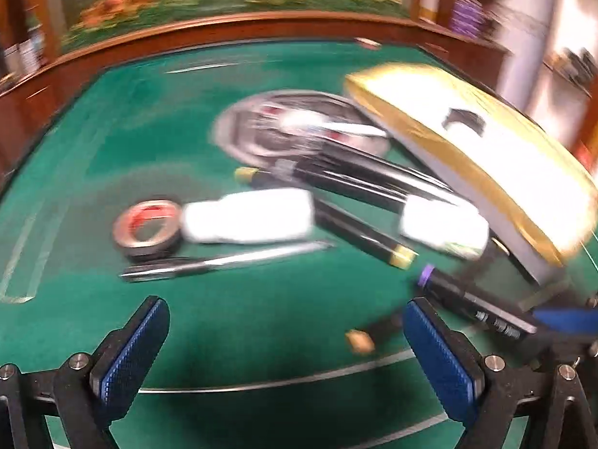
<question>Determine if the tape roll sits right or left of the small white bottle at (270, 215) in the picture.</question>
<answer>left</answer>
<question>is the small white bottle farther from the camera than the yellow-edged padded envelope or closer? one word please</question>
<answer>closer</answer>
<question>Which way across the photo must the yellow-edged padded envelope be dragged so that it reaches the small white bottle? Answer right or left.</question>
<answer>left</answer>
